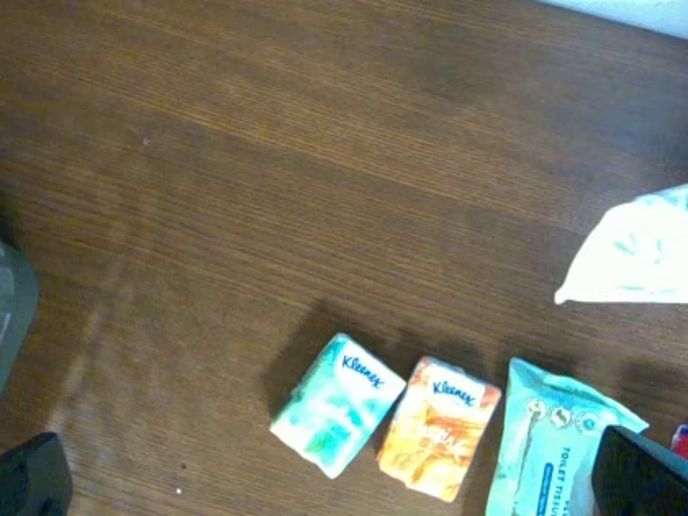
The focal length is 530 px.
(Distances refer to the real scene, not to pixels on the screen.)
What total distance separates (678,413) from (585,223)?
0.452 ft

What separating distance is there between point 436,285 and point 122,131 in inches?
9.74

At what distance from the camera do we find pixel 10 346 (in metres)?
0.347

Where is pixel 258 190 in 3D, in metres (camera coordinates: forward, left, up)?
(0.371, 0.060, 0.047)

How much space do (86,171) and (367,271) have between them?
0.213 m

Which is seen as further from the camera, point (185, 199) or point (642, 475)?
point (185, 199)

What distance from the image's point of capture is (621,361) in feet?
1.147

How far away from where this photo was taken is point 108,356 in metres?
0.363

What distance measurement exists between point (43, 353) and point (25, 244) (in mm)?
78

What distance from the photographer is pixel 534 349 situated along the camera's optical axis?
13.88 inches

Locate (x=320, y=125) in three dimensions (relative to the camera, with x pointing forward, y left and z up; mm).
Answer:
(374, 17, 93)

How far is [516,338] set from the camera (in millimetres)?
354

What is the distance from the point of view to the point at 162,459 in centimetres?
35.5

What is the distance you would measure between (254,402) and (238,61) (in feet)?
0.786

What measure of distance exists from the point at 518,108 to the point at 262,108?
178mm

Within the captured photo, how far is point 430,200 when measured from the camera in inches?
14.40

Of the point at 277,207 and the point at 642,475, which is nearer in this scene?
the point at 642,475

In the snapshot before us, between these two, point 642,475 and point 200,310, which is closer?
point 642,475

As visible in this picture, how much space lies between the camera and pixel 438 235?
0.363 meters

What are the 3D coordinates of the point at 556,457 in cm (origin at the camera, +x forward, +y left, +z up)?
(30.4, -12.2, -11.6)

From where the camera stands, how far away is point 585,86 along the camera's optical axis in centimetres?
36.9
